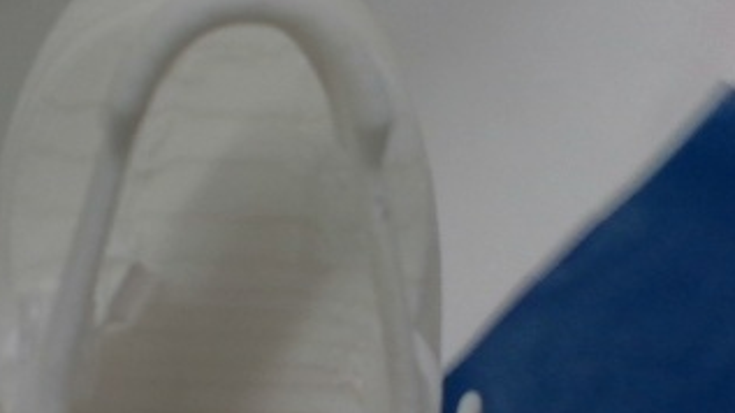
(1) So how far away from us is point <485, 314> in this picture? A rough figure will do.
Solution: 0.31 m
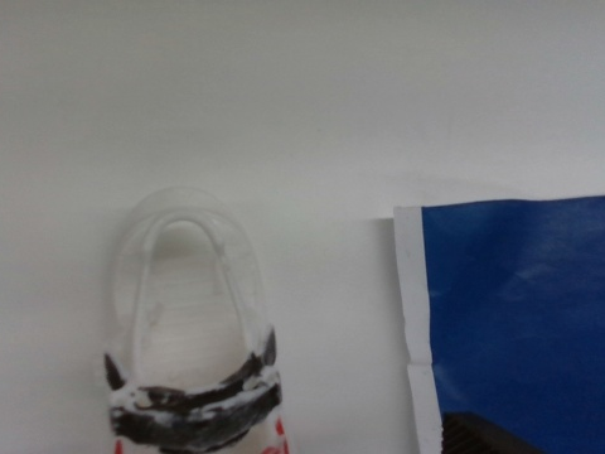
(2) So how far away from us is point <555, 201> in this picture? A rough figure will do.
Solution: 0.19 m
